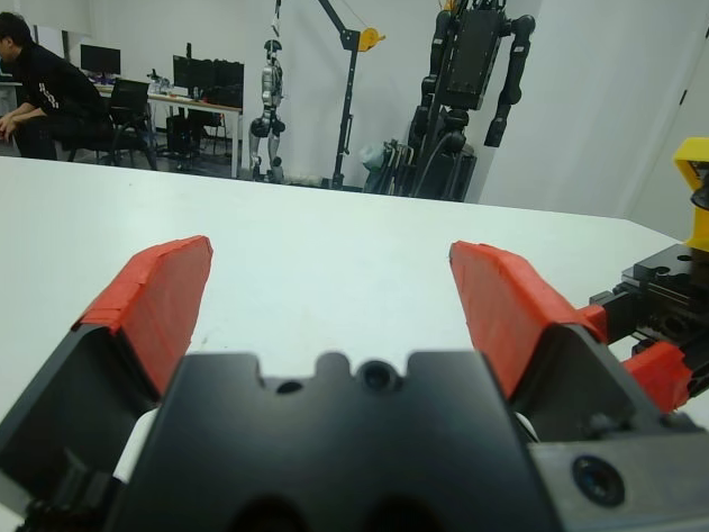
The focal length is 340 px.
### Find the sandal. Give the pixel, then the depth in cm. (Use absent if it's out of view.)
absent

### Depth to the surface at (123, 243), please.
34.0cm.

